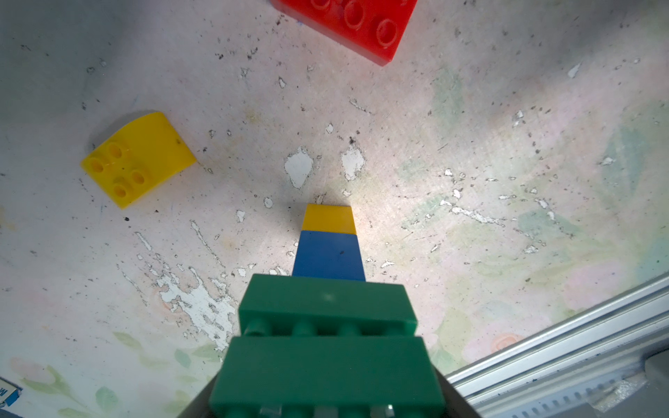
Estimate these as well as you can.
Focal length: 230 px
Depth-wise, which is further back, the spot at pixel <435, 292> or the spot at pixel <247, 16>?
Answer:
The spot at pixel <435, 292>
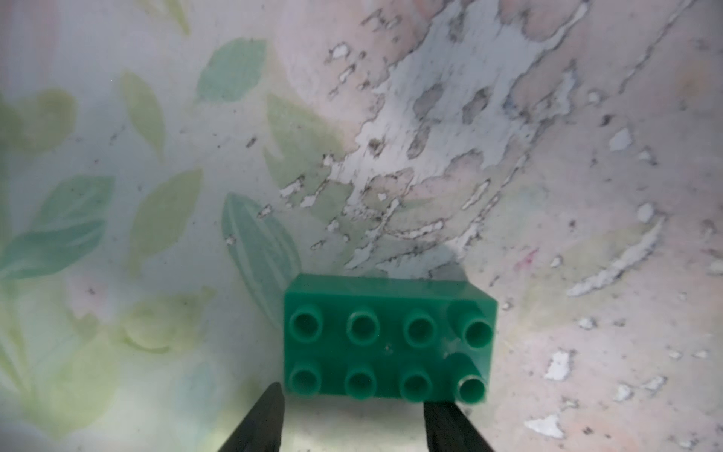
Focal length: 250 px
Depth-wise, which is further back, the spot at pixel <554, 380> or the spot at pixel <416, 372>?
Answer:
The spot at pixel <554, 380>
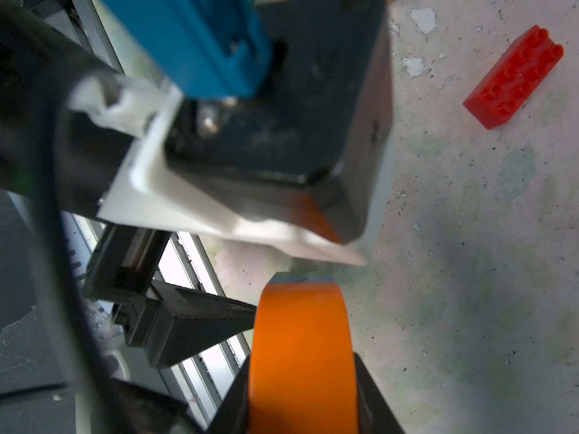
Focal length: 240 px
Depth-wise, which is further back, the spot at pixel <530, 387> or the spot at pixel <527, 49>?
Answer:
The spot at pixel <530, 387>
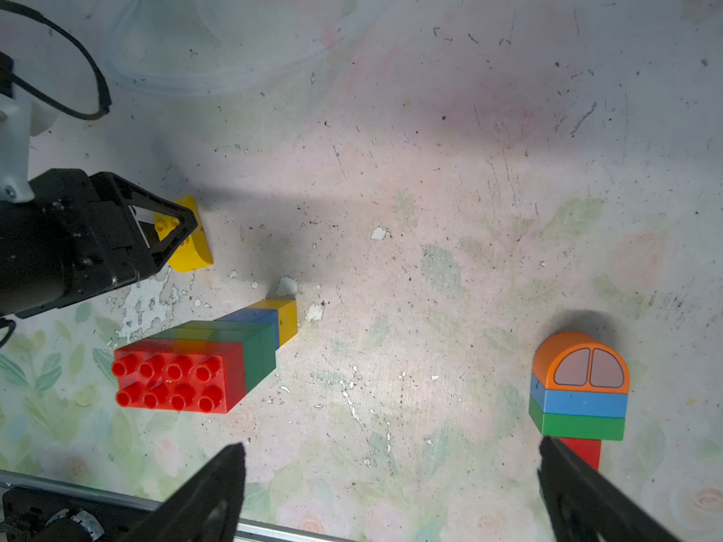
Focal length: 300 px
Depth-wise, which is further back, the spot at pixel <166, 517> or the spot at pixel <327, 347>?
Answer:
The spot at pixel <327, 347>
